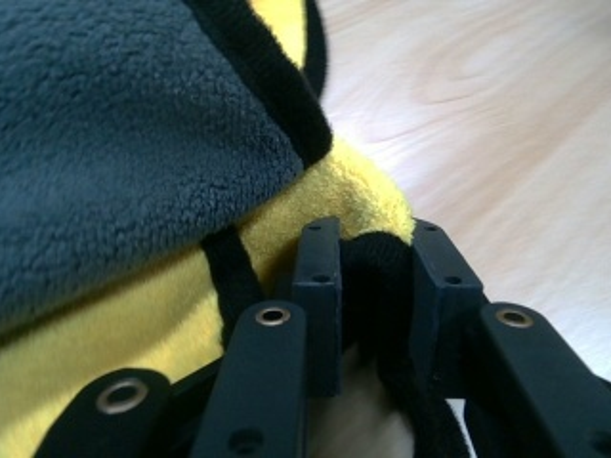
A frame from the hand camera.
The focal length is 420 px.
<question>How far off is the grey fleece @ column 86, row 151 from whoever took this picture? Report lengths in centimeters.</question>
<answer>around 7.7 centimeters</answer>
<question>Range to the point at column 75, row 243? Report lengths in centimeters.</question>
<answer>around 7.7 centimeters</answer>
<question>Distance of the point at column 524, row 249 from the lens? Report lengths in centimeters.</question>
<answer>around 12.2 centimeters</answer>
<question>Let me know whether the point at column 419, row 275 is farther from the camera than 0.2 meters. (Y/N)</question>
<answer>N</answer>
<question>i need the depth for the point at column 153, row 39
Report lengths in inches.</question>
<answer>around 2.9 inches</answer>
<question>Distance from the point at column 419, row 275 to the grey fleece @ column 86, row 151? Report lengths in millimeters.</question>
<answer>around 67 millimeters</answer>
